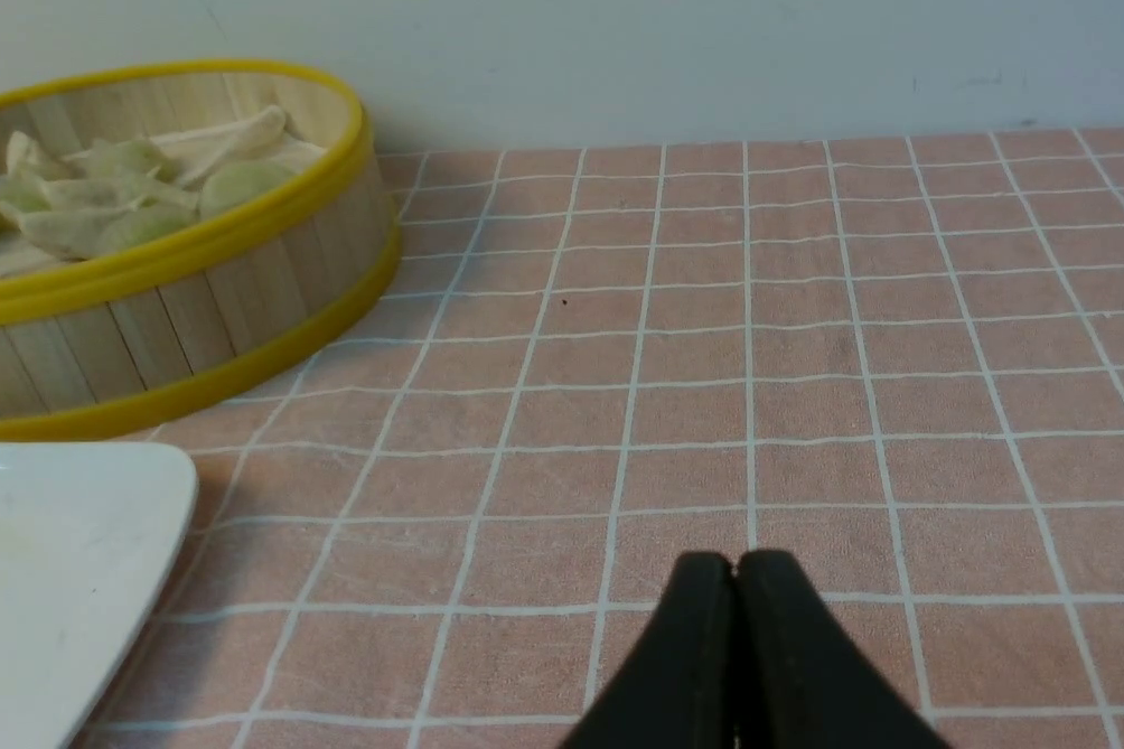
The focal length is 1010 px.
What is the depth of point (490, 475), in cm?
37.0
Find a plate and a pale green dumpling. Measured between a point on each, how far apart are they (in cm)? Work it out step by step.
Plate: at (75, 506), depth ~ 35.8 cm
Pale green dumpling: at (244, 179), depth ~ 48.8 cm
Offset in the image plane ~ 13.8 cm
Depth offset = 48.8 - 35.8 = 13.0 cm
Total distance = sqrt(offset in the image plane**2 + depth offset**2) = sqrt(13.8**2 + 13.0**2) = 19.0 cm
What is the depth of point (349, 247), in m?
0.460
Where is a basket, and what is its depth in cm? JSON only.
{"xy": [114, 342], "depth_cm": 38.9}
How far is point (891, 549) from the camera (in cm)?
32.6
